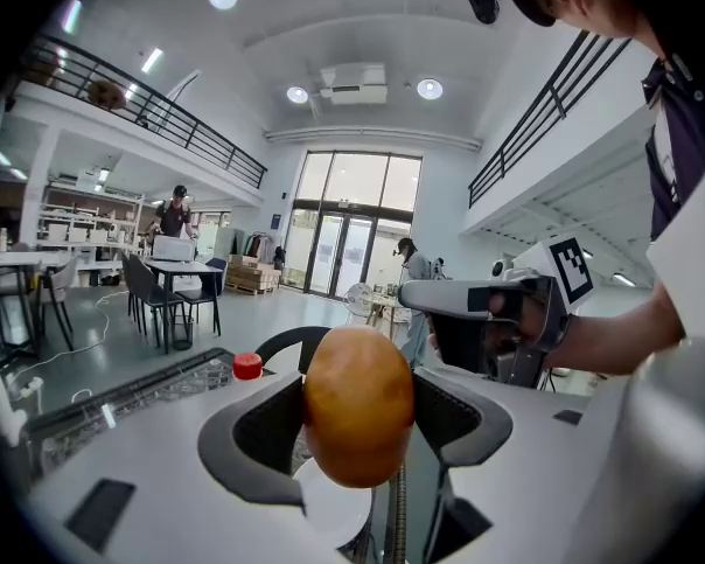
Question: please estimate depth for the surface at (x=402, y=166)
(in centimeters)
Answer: 411.2 cm

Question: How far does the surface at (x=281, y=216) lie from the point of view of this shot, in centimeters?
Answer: 451.2 cm

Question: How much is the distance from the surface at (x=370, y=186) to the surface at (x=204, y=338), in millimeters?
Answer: 4666 mm

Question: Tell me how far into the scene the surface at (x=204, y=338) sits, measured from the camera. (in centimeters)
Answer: 145.8 cm

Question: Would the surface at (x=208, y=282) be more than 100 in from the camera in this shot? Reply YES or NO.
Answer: NO

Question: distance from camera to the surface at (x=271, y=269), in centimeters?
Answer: 384.6 cm

